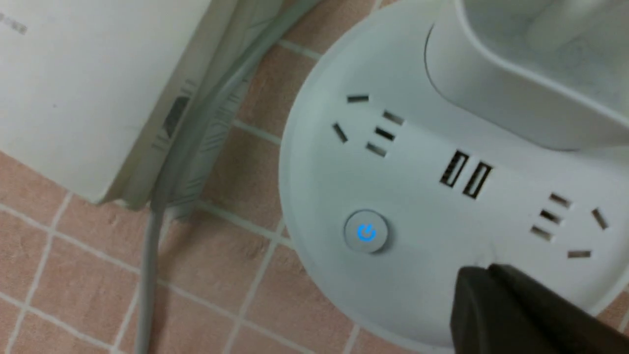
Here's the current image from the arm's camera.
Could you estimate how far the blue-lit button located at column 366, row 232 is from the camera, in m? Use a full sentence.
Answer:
The blue-lit button located at column 366, row 232 appears at a camera distance of 0.155 m.
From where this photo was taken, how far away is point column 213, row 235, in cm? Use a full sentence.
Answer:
Looking through the camera, point column 213, row 235 is about 19.5 cm away.
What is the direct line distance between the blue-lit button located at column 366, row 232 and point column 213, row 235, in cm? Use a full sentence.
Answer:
The actual distance between the blue-lit button located at column 366, row 232 and point column 213, row 235 is close to 7.5 cm.
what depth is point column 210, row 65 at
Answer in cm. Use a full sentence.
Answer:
Point column 210, row 65 has a depth from the camera of 17.5 cm.
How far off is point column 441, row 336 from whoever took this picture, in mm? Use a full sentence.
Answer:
The range from the camera to point column 441, row 336 is 159 mm.
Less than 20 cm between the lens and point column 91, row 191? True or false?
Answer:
true
